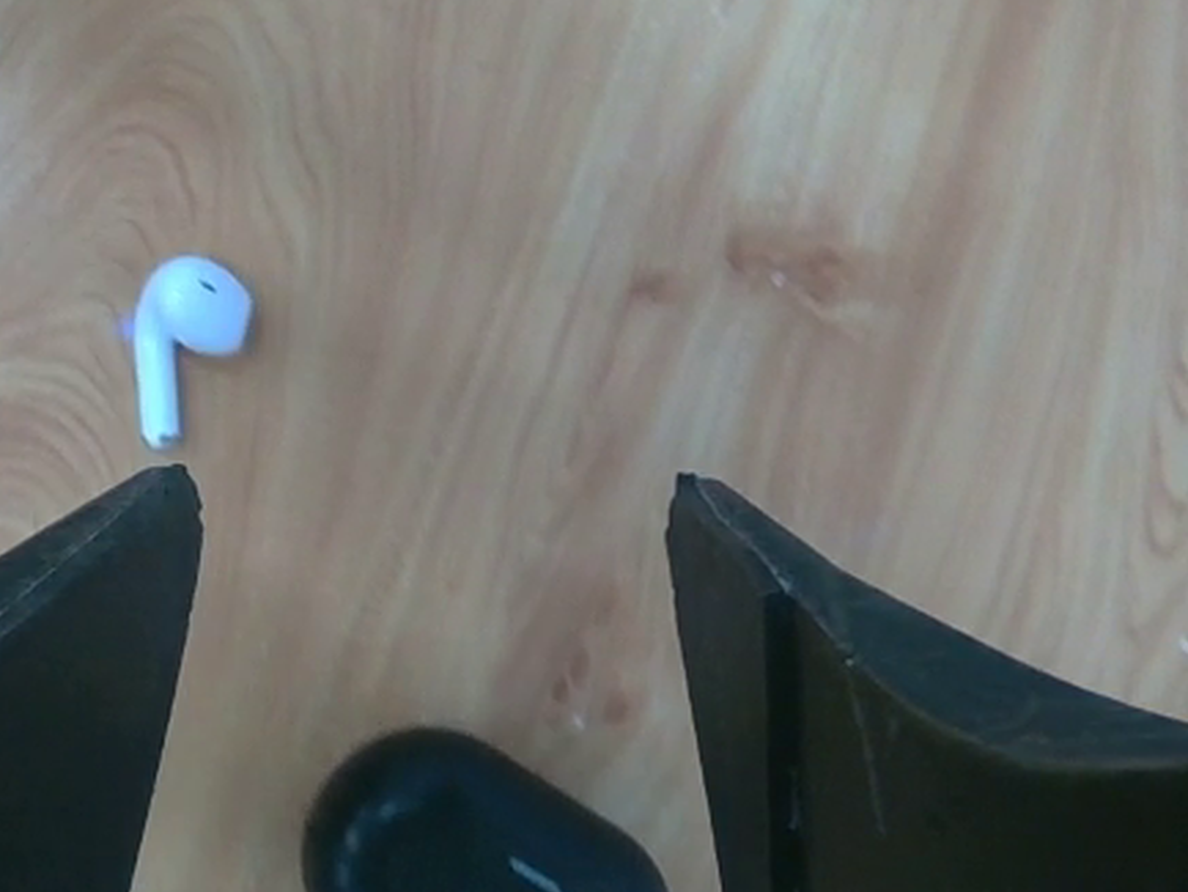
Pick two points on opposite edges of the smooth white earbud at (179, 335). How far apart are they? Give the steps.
Real size: about 2.6 cm
Endpoints: (137, 397), (224, 271)
Size in the image = sqrt((224 - 137)^2 + (397 - 271)^2) = 153 px
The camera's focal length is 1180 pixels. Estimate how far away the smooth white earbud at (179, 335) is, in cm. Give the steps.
Distance from the camera = focal length * real size / size in the image = 1180 * 2.6 / 153 = 20.1 cm
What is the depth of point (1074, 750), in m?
0.062
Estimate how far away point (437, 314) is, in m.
0.214
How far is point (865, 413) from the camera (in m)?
0.232
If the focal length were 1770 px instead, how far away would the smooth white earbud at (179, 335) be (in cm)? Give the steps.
Distance from the camera = focal length * real size / size in the image = 1770 * 2.6 / 153 = 30.1 cm
